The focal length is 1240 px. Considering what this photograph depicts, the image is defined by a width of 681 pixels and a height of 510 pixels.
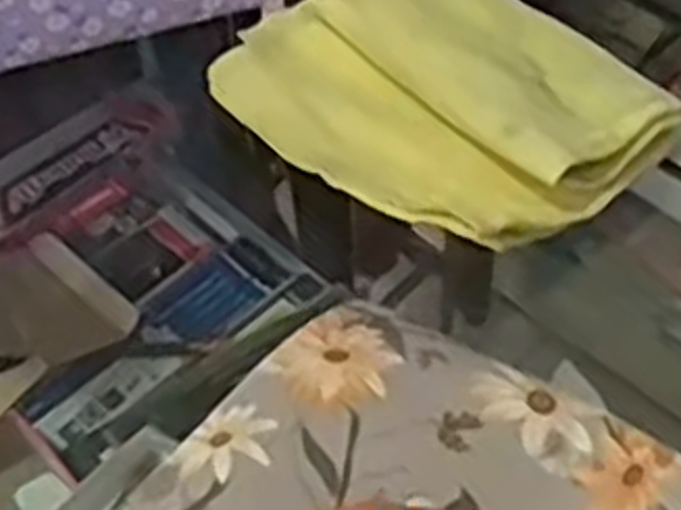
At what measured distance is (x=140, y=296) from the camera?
0.730 meters

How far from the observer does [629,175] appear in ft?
1.554

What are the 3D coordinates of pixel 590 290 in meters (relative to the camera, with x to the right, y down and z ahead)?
(0.318, 0.045, 1.570)

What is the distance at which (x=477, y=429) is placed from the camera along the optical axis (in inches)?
12.07

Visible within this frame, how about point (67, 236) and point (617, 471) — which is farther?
point (67, 236)

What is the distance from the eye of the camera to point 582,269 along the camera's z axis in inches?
61.65

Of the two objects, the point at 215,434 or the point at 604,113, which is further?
the point at 604,113

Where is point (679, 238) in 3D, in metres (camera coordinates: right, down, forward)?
(0.417, -0.020, 1.512)

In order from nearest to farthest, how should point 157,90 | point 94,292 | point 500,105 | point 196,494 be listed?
point 196,494
point 500,105
point 94,292
point 157,90

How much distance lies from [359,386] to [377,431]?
0.044ft

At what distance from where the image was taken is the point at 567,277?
1575mm

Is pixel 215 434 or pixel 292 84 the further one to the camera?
pixel 292 84

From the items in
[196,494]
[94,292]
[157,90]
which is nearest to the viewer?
[196,494]

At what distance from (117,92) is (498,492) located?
572 millimetres

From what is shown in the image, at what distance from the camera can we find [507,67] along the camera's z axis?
0.493m

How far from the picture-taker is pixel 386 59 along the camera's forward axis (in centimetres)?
50.7

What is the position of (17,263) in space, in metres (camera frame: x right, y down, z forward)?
(-0.187, 0.005, 0.729)

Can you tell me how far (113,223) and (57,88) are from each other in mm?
111

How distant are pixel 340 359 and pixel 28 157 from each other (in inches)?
20.30

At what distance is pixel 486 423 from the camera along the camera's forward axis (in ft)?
1.010

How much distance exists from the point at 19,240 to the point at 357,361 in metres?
0.463

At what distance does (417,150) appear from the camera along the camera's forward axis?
48.1 cm

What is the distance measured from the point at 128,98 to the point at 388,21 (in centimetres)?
33.6
